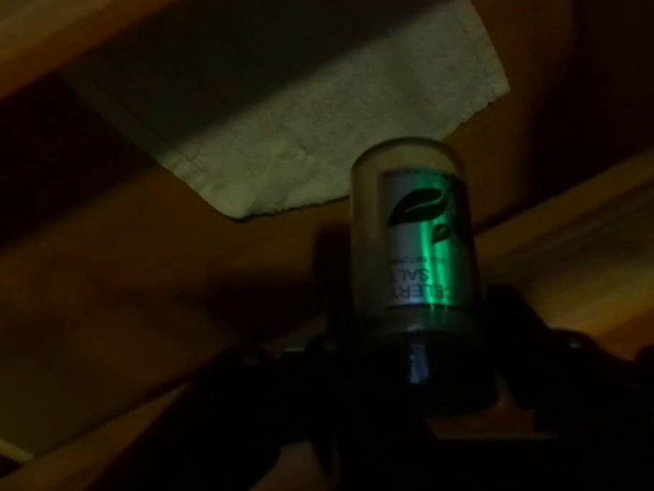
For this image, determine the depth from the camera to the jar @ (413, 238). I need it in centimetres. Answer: The depth is 15.4 centimetres.
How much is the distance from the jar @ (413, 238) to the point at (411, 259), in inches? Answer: Close to 0.3 inches.
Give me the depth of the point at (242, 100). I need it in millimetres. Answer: Approximately 353 millimetres.
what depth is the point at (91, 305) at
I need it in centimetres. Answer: Depth: 41.8 centimetres.
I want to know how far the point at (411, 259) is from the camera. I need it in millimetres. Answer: Estimated at 151 millimetres.
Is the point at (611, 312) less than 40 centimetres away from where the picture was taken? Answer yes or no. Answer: Yes
